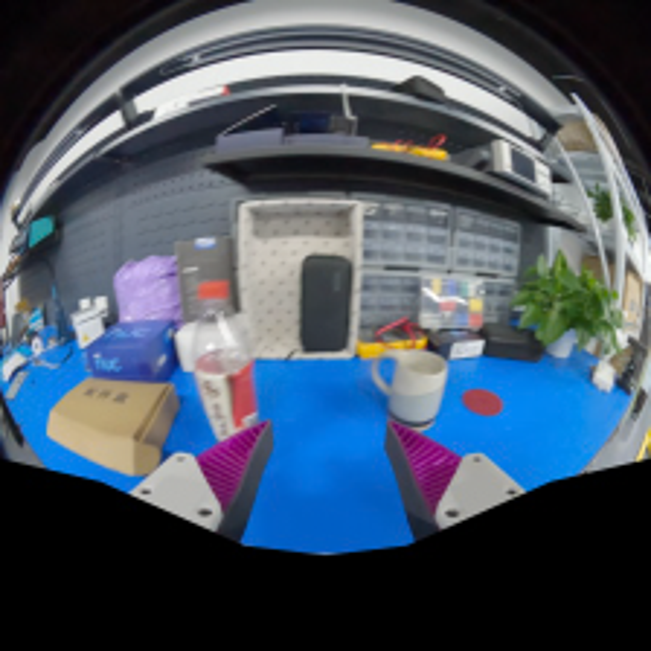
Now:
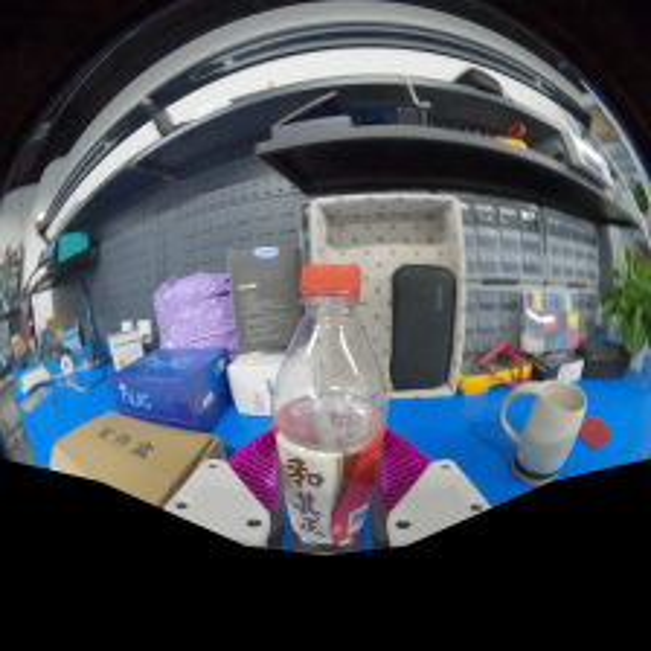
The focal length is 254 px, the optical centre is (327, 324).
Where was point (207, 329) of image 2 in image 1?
[158, 304]
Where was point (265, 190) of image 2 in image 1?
[210, 180]
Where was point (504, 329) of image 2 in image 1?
[405, 308]
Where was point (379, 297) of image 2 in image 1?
[292, 278]
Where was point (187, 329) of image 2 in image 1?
[142, 305]
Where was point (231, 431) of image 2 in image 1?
[179, 384]
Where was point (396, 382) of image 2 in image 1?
[306, 345]
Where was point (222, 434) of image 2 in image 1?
[175, 383]
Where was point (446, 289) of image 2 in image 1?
[342, 274]
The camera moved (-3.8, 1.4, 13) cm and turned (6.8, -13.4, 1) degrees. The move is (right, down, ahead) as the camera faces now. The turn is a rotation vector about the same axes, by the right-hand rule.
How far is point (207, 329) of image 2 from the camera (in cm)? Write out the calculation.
In image 1: (158, 304)
Lens distortion: too large to triangulate
Depth ≈ 47.5 cm
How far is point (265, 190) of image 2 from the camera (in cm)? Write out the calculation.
In image 1: (210, 180)
Lens distortion: too large to triangulate
Depth ≈ 62.5 cm
